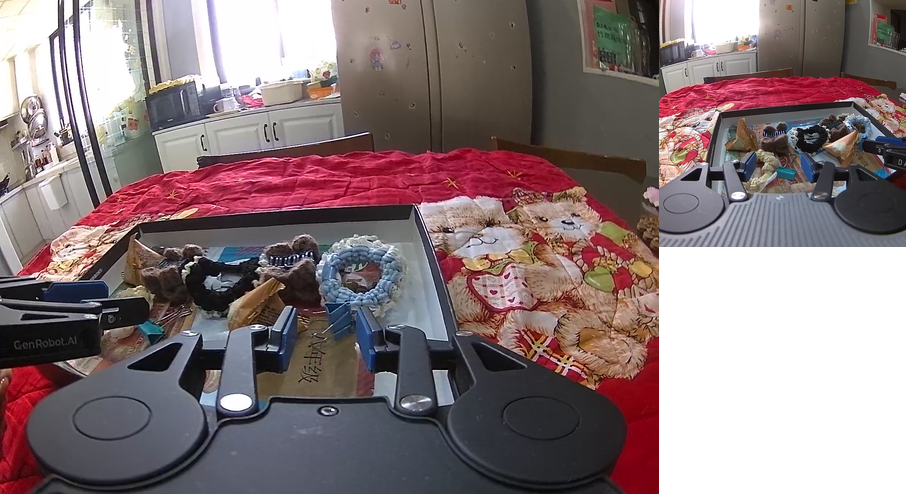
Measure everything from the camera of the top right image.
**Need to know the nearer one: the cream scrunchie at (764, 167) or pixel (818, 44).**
The cream scrunchie at (764, 167), I think.

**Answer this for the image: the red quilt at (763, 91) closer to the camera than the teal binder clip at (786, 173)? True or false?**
false

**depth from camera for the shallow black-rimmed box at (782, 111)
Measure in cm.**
About 29.3 cm.

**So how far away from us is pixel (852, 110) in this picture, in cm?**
I'd say 32.8 cm.

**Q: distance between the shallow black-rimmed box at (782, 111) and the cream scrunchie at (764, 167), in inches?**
Estimated: 5.6 in.

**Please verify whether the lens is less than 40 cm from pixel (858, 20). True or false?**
false

